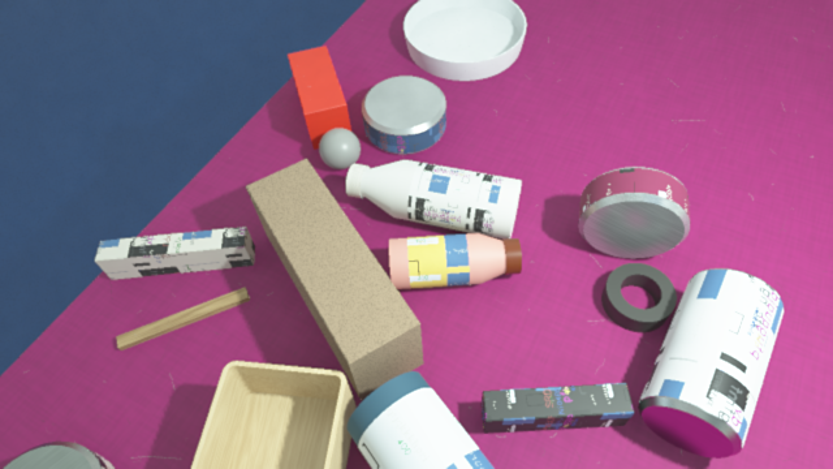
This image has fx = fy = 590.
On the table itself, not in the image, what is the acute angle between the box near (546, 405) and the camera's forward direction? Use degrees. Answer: 89
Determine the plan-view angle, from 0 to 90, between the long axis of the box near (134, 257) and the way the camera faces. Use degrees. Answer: 88
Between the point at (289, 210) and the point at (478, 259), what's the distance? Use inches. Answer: 6.1
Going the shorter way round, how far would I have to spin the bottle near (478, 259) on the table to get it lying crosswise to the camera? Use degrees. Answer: 3
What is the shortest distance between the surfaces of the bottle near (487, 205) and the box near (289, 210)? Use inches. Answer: 0.9
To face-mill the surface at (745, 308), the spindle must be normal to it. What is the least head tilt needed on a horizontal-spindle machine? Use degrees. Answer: 86
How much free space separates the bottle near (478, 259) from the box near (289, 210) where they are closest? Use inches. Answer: 0.4
